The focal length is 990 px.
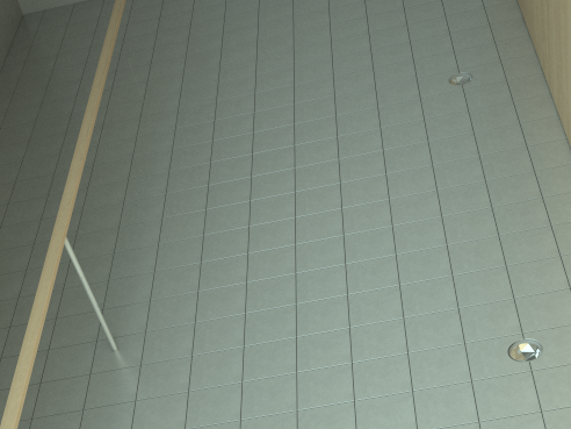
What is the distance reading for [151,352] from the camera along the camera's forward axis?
20.3 ft

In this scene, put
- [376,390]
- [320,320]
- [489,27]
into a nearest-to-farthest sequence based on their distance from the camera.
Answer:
[376,390], [320,320], [489,27]

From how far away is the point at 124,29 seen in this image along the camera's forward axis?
1051cm

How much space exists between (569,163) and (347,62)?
254 cm

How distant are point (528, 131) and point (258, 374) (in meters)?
2.80

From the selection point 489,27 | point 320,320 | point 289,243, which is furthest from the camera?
point 489,27

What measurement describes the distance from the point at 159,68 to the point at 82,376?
13.4 feet

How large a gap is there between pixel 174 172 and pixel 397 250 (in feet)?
7.22

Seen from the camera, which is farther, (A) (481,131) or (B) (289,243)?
(A) (481,131)

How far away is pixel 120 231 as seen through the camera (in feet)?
24.5

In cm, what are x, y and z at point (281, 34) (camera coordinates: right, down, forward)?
(-2, -146, 960)

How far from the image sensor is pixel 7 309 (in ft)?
22.8

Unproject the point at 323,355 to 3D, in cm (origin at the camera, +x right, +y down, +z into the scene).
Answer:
(21, 78, 578)

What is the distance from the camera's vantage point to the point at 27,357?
4907 millimetres

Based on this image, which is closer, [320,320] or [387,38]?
[320,320]

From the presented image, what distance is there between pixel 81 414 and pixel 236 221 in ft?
6.43

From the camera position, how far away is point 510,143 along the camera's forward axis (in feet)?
23.8

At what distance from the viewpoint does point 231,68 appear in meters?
9.27

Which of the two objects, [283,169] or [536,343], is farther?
[283,169]

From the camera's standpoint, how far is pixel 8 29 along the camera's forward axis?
1091 centimetres

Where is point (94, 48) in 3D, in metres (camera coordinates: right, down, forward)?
(-1.76, -1.43, 10.31)

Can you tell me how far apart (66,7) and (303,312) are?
6.18m

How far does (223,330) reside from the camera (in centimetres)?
620
